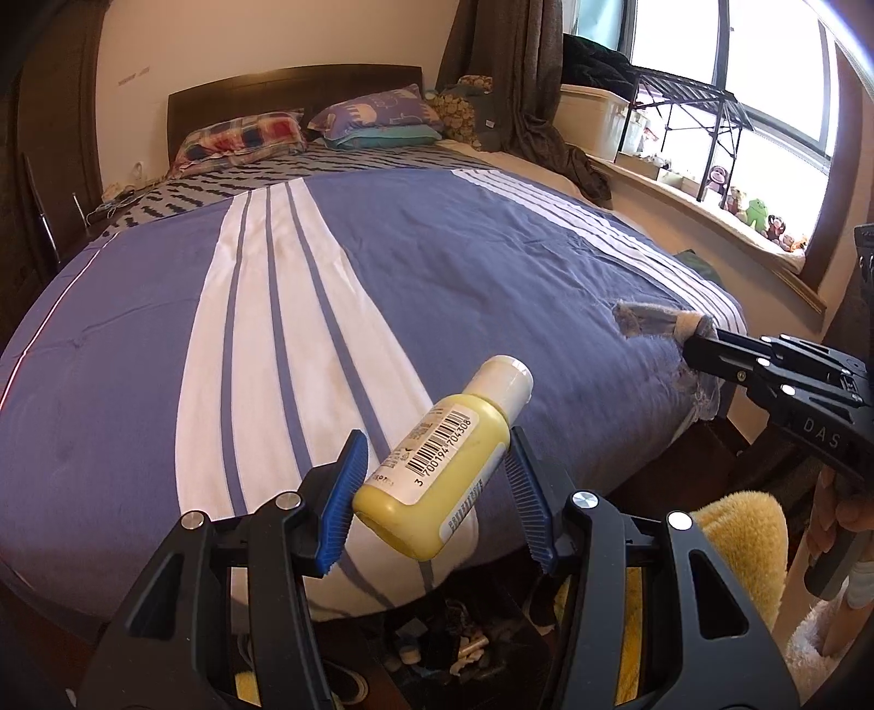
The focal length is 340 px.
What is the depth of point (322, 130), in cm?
135.6
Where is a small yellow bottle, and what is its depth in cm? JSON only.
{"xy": [443, 465], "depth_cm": 9.2}
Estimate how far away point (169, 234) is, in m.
0.518
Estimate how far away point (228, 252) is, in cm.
43.8
